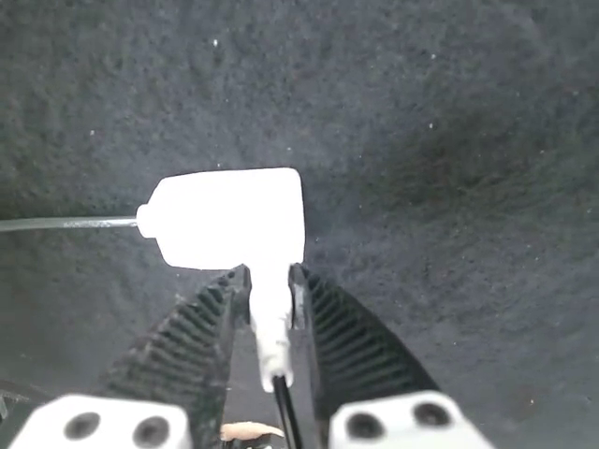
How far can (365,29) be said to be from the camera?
0.108 m

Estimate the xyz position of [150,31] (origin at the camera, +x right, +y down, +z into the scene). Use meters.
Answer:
(-0.039, -0.050, 0.115)

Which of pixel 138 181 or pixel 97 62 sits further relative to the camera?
pixel 138 181

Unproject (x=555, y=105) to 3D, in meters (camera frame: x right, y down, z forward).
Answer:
(0.070, -0.030, 0.115)

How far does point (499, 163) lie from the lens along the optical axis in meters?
0.128

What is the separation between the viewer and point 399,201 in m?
0.141

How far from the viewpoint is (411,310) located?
174 millimetres

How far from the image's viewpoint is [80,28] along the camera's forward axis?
0.381ft

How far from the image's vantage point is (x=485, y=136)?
0.123 m

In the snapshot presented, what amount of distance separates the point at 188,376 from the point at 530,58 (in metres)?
0.111

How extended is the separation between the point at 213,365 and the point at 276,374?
0.090 ft

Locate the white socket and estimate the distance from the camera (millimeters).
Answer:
(229,218), 136 millimeters

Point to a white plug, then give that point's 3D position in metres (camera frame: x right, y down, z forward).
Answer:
[272,323], at (-0.006, 0.030, 0.121)

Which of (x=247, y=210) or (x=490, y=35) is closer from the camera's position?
(x=490, y=35)

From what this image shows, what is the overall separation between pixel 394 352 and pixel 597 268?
4.02 inches

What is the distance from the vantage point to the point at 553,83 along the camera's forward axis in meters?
0.111

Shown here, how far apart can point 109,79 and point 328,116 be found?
0.065 meters

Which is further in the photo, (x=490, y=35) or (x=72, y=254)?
(x=72, y=254)

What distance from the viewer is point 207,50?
0.116 meters
